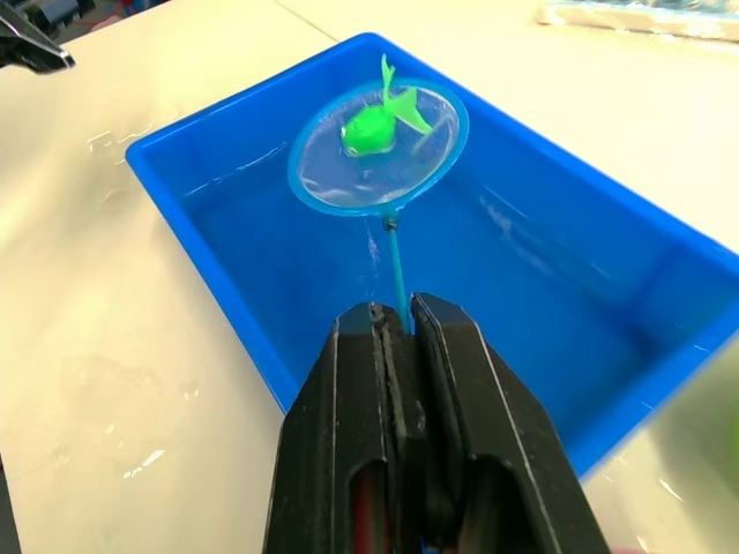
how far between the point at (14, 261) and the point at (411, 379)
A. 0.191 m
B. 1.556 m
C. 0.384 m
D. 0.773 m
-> C
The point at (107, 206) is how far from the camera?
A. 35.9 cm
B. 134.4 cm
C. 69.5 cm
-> A
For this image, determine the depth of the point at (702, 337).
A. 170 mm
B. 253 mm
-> A
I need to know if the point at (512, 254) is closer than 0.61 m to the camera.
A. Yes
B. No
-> A
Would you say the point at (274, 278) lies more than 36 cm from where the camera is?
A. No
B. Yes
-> A
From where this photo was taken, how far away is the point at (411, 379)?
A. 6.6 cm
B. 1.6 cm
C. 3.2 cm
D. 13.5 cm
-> A
